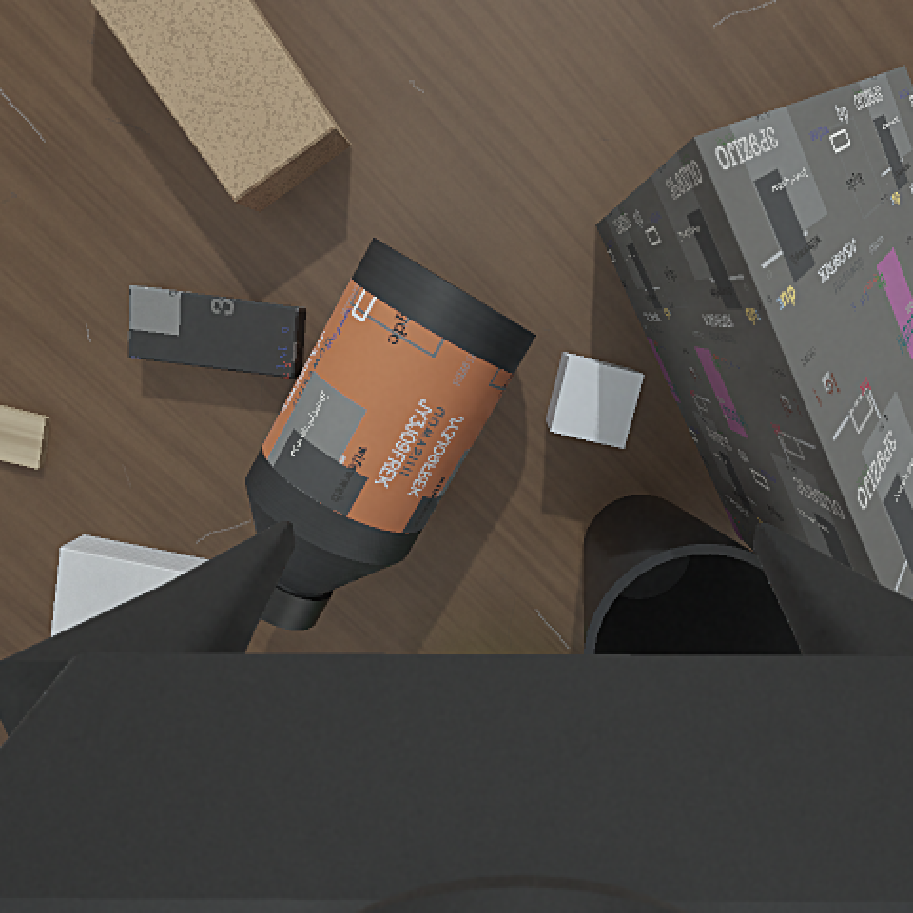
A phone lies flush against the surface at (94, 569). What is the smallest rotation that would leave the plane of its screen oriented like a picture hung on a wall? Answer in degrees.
90°
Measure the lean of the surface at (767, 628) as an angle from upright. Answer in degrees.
6°
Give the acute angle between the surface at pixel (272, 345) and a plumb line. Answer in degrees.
90°
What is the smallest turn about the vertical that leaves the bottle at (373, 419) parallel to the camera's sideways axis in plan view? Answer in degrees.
60°
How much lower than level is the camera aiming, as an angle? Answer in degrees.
78°
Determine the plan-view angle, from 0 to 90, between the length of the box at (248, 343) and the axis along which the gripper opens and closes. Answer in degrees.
7°
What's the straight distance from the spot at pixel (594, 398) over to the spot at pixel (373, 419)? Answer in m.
0.080 m
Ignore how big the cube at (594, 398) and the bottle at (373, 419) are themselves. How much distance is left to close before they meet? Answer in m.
0.014 m
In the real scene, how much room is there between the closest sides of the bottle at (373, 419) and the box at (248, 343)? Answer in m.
0.011 m
